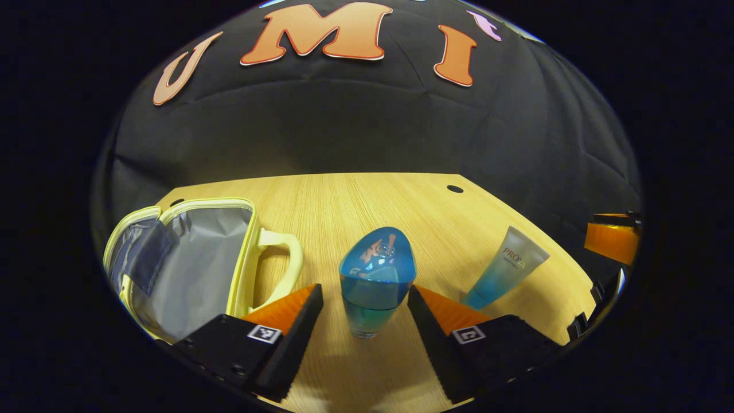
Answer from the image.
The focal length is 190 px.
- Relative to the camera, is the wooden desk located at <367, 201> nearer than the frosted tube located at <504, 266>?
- nope
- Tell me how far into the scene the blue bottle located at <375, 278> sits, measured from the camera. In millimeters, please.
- 94 mm from the camera.
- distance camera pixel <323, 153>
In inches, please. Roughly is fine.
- Pixel <323, 153> sits about 20 in away.
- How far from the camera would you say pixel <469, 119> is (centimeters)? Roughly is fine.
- That's 50 cm.
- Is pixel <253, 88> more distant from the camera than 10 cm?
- yep
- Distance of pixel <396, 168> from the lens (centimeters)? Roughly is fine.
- Depth: 60 cm.
